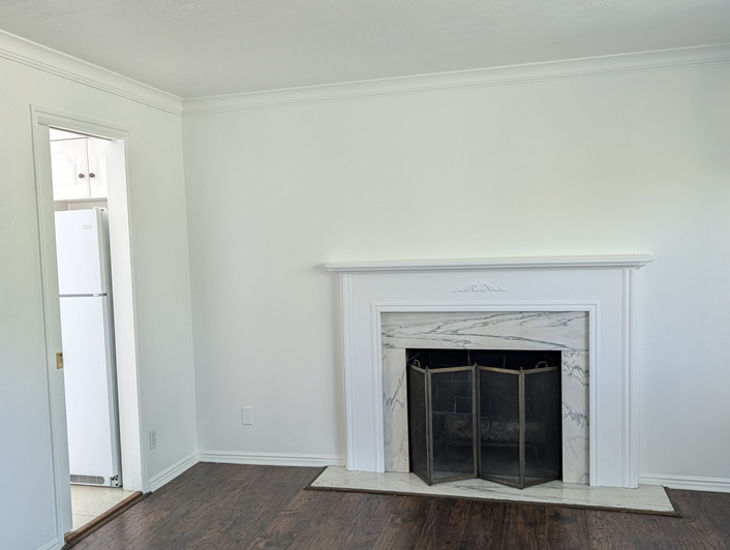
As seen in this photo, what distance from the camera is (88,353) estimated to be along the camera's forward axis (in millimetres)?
4134

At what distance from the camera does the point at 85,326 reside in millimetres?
4119

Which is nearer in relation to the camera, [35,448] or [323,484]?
[35,448]

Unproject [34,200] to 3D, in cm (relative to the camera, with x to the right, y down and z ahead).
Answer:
(-150, -34, 325)

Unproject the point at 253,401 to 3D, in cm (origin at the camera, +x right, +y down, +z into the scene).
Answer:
(-72, 82, 469)

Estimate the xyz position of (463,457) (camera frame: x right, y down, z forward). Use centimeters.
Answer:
(57, 107, 429)

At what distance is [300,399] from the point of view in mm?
4634

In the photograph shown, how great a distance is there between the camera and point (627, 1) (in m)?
3.17

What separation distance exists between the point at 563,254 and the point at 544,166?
506mm

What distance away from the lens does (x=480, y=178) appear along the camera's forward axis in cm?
435

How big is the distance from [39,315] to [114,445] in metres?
1.22

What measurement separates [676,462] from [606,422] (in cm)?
45

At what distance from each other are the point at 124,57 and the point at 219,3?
0.94 m

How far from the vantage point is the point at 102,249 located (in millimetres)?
4092

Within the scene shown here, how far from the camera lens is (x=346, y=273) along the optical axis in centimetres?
443

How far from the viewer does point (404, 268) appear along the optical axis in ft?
14.2

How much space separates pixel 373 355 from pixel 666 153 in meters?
1.95

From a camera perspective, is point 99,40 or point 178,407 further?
point 178,407

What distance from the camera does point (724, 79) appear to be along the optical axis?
13.3ft

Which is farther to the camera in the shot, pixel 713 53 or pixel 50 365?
pixel 713 53

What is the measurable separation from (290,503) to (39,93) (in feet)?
8.06
